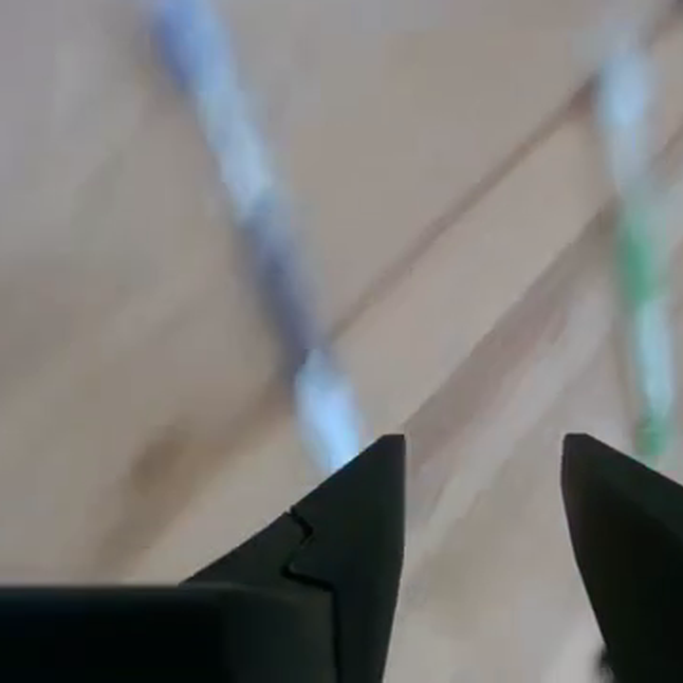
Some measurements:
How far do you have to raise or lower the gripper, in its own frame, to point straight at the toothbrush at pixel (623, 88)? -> 7.1 centimetres up.
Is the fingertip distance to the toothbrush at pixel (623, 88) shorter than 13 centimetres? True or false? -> False.
